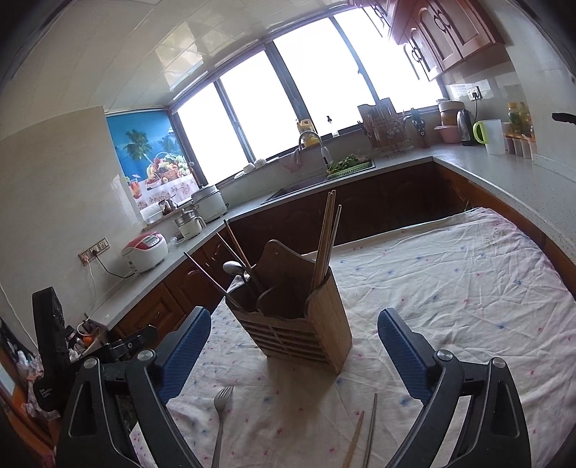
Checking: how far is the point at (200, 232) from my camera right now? 158.7 cm
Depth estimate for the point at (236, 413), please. 25.5 cm
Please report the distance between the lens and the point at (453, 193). 82.2 cm
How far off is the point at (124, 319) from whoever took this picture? 75.8 cm
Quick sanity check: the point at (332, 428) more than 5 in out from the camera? yes
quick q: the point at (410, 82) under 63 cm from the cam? no
